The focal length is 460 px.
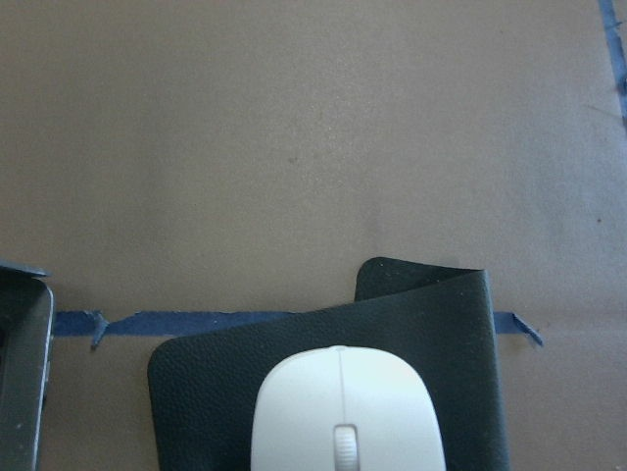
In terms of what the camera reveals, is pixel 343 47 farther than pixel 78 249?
Yes

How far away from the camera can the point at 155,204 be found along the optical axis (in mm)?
196

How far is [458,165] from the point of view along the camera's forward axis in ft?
0.751

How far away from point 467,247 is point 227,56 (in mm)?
148

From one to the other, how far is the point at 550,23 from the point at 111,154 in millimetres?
254

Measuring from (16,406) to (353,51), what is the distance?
0.213 m

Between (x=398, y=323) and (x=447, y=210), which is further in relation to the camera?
(x=447, y=210)

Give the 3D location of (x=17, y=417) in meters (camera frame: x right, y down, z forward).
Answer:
(-0.103, 0.062, 0.158)

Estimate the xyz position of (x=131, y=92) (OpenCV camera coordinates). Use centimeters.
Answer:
(-8.3, -6.6, 20.8)

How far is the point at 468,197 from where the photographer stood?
0.738ft

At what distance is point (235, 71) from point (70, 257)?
11.3 cm

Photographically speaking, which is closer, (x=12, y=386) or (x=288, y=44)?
(x=12, y=386)

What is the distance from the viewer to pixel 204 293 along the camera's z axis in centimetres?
18.9

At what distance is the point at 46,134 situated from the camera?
0.195 metres

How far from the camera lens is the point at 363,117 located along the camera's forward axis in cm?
22.6

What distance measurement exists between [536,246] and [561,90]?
0.316 ft

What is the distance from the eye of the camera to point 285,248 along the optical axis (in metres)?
0.201

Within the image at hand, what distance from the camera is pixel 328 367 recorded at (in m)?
0.139

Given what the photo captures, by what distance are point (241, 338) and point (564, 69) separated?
23.2 cm

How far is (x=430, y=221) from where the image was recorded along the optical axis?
218mm

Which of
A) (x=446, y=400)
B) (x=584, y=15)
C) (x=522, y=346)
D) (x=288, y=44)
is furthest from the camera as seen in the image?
(x=584, y=15)

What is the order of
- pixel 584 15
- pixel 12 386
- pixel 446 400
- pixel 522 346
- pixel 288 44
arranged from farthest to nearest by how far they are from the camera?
pixel 584 15
pixel 288 44
pixel 522 346
pixel 446 400
pixel 12 386

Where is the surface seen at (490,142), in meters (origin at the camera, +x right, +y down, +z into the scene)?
(0.091, -0.049, 0.236)
